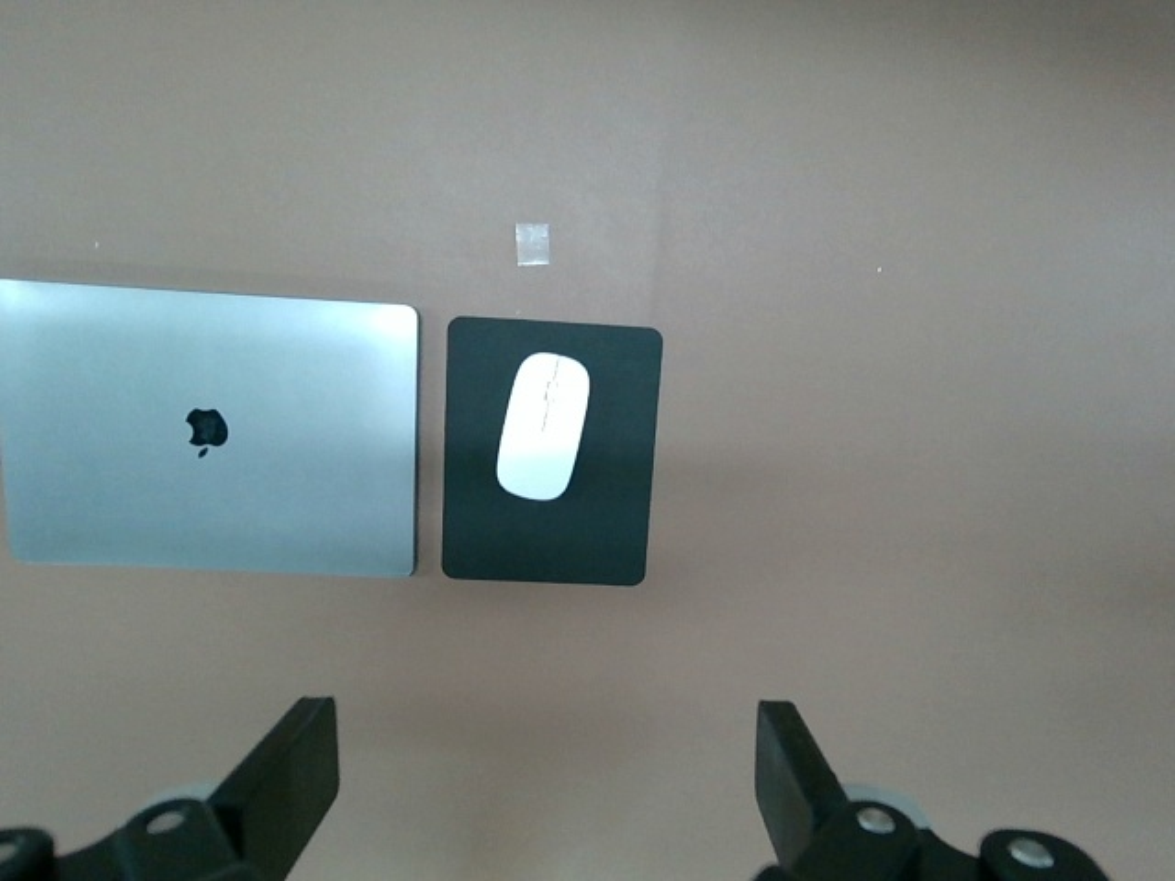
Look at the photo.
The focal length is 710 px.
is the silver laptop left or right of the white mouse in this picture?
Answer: Left
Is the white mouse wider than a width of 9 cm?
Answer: No
